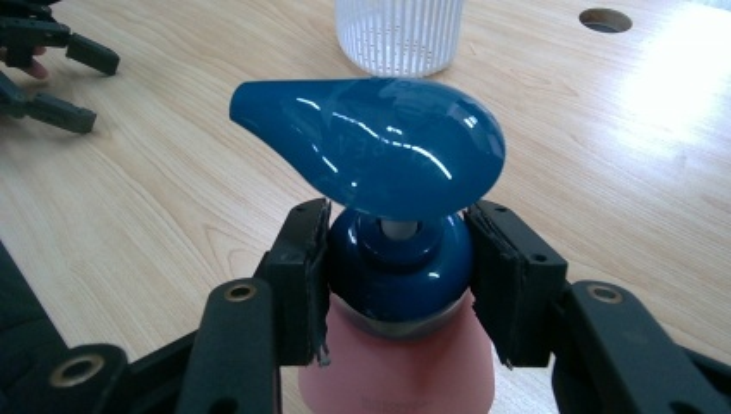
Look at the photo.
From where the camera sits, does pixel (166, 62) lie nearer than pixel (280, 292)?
No
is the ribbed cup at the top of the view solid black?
No, it's a clear or whitish color.
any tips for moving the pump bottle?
keep it upright, don't press the top
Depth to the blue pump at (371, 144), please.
2 inches
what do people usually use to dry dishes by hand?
a dish towel
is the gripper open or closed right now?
closed around the blue collar
